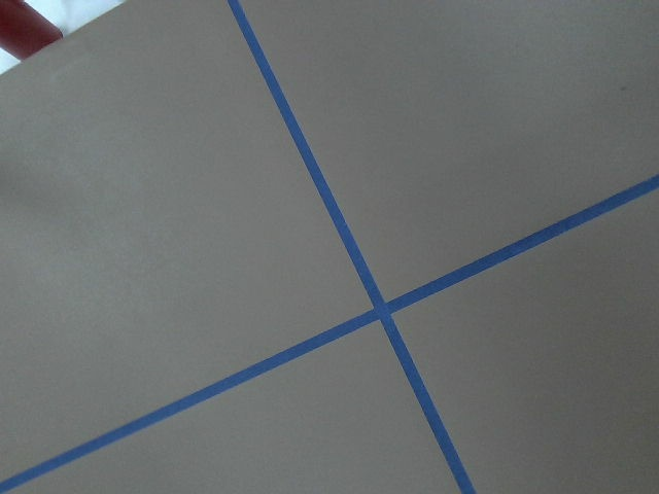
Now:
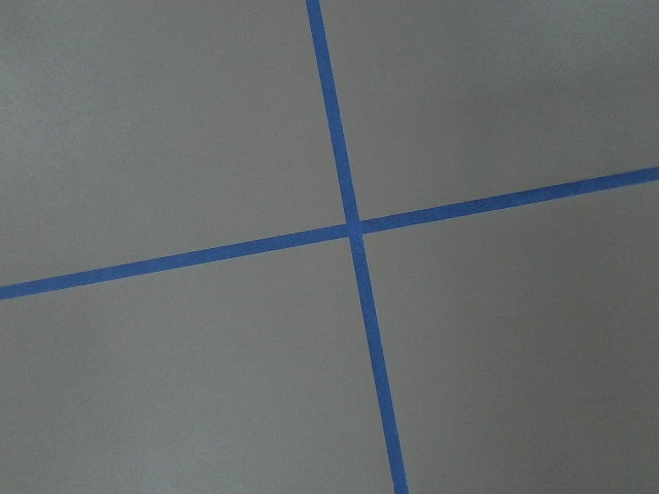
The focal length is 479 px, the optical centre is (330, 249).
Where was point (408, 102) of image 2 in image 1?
[397, 193]
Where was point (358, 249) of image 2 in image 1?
[391, 328]
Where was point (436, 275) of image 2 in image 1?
[465, 333]
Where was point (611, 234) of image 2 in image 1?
[612, 255]
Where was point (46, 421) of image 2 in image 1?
out of view
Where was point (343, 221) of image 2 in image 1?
[371, 307]
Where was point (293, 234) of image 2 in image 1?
[331, 329]
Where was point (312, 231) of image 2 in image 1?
[346, 322]
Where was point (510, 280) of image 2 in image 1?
[534, 321]
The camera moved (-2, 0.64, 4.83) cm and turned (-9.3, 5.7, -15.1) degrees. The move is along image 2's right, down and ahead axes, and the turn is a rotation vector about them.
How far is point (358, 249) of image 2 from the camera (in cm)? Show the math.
Match in image 1: (391, 328)
Lens distortion: small
Corrected for the turn = (391, 328) rotated by (9.3, -5.7, 15.1) degrees = (331, 257)
Parallax in x = 331 - 358 = -27 px
Pixels from centre = 331 - 330 = 1 px
Depth = (focal length * move right - pixels from centre * move ahead) / parallax = (479 * (-2) - 1 * 4.83) / (-27) = (-958 - 4.83) / (-27) = -962.83 / (-27) = 35.7 cm
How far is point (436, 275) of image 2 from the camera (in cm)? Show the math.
Match in image 1: (465, 333)
Lens distortion: small
Corrected for the turn = (465, 333) rotated by (9.3, -5.7, 15.1) degrees = (398, 279)
Parallax in x = 398 - 436 = -38 px
Pixels from centre = 398 - 330 = 68 px
Depth = (focal length * move right - pixels from centre * move ahead) / parallax = (479 * (-2) - 68 * 4.83) / (-38) = (-958 - 328.44) / (-38) = -1286.44 / (-38) = 33.9 cm
